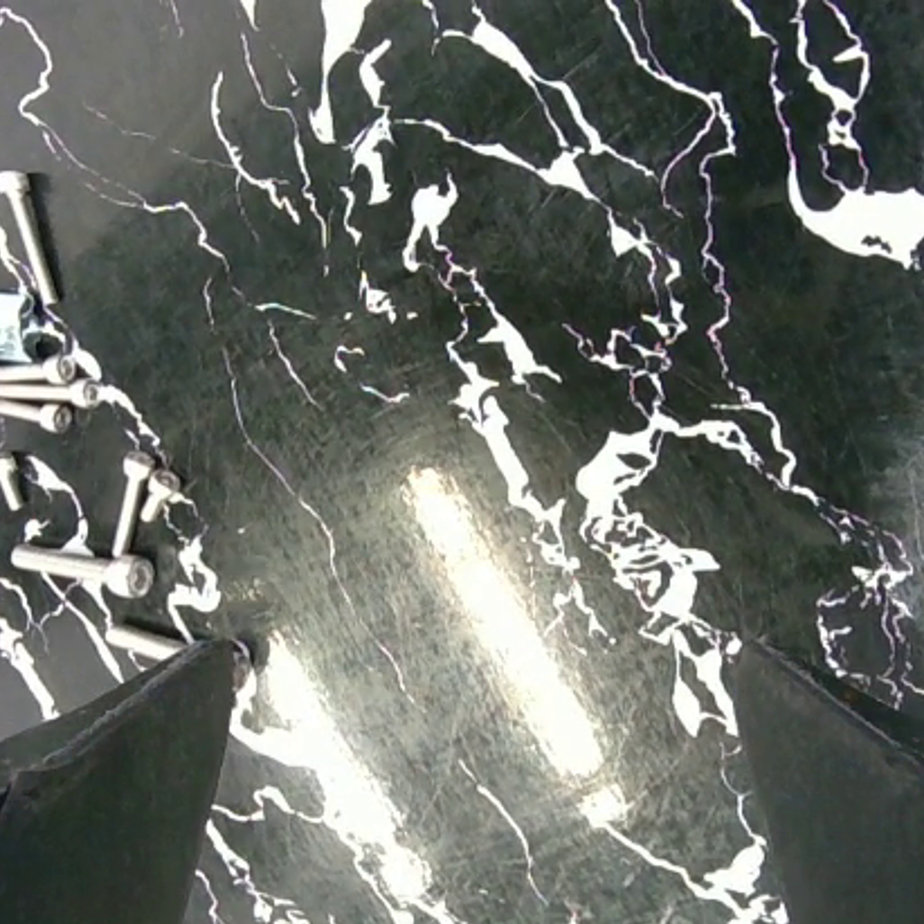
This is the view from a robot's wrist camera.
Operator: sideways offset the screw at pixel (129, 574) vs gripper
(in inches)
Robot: 4.2 in left to line up with the screw at pixel (129, 574).
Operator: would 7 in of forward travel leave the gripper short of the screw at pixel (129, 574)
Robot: no
